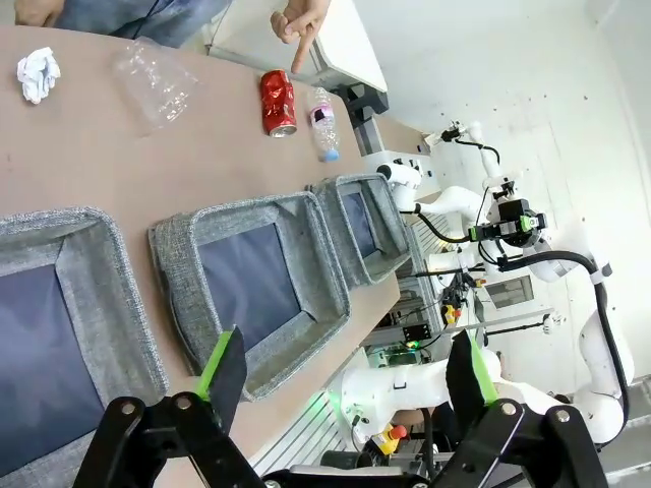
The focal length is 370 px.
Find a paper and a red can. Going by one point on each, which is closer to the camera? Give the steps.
Paper: pixel (39, 70), depth ~ 25.6 cm
Red can: pixel (279, 114), depth ~ 62.9 cm
Depths: 25.6 < 62.9
Closer to the camera: paper
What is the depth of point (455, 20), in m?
2.782
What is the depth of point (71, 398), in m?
0.262
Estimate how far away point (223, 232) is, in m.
0.492
